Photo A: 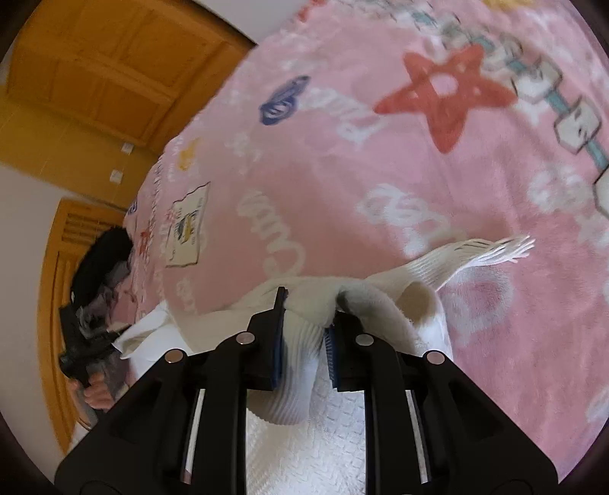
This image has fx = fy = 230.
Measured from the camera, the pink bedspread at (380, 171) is 21 cm away.
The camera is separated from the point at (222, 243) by 34 cm.
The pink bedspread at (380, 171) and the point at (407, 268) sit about 10 cm from each other.
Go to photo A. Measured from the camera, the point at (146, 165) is 136 cm away.
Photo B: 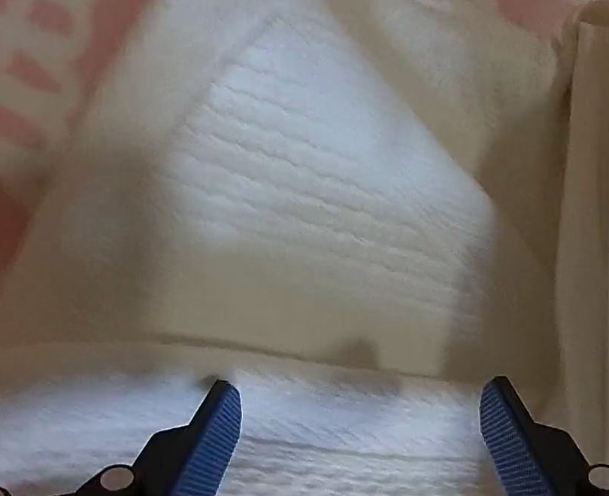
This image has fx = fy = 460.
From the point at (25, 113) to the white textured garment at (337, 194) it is 11 cm.
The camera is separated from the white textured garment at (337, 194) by 14 cm.
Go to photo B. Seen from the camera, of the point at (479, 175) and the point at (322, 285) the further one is the point at (479, 175).
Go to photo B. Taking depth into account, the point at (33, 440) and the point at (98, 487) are 5 cm apart.
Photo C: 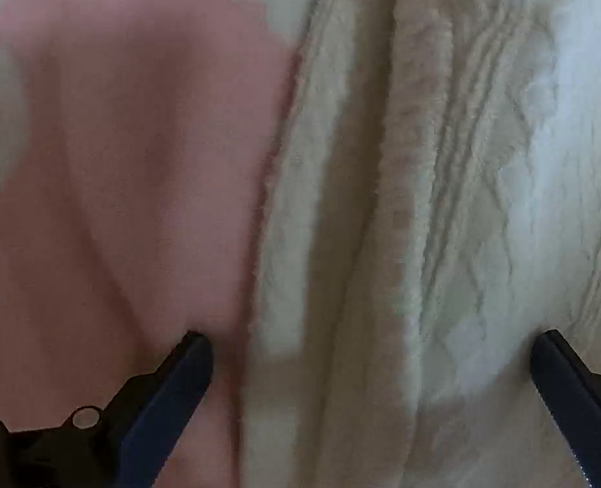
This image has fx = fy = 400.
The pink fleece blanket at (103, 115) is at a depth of 10 cm.
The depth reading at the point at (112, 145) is 10 cm.
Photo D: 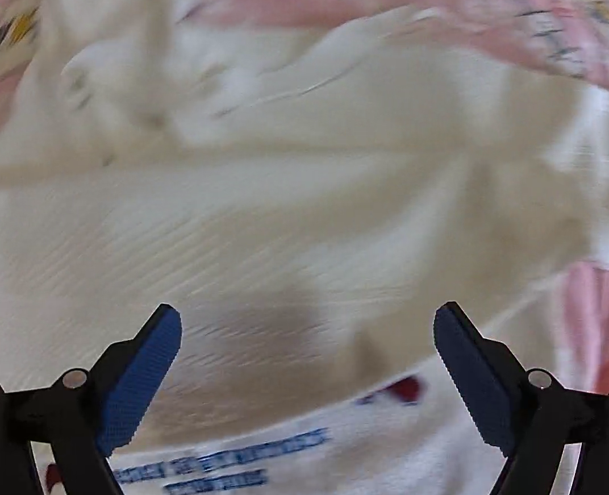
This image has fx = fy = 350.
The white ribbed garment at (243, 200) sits 22 cm from the camera.
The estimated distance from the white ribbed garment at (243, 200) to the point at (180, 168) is 5 cm.
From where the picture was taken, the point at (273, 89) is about 23 cm away.
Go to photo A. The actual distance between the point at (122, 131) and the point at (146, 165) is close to 34 cm.
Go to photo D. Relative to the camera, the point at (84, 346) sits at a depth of 20 cm.
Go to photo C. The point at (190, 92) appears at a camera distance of 11 cm.
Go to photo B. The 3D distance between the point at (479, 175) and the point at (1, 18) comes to 19 cm.
